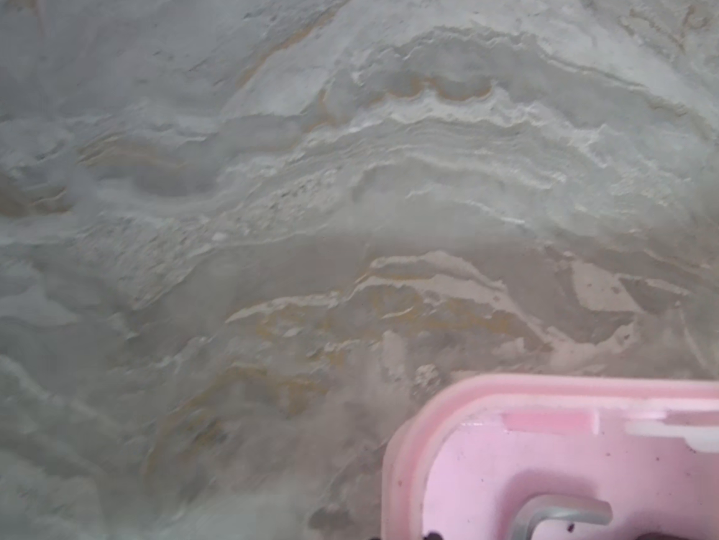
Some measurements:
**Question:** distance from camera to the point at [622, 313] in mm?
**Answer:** Roughly 174 mm.

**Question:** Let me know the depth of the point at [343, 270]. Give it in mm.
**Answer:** Somewhere near 167 mm.

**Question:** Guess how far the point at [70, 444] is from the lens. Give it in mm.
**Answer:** Roughly 143 mm.

